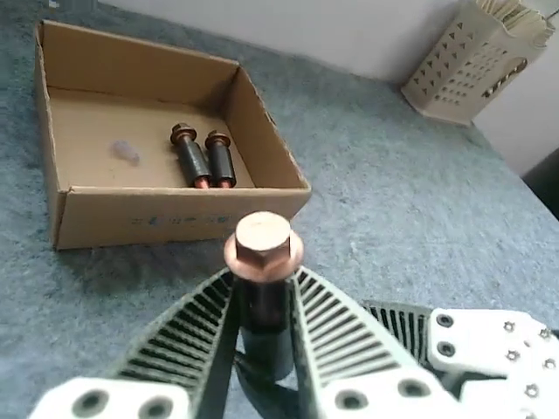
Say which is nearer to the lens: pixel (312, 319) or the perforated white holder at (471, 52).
pixel (312, 319)
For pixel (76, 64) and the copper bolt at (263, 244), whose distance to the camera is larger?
pixel (76, 64)
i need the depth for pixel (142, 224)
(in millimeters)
approximately 224 millimeters
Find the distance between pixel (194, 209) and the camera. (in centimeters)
approximately 23.1 centimeters
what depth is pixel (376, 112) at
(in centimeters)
approximately 54.2 centimeters
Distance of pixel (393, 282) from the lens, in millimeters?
approximately 331 millimeters
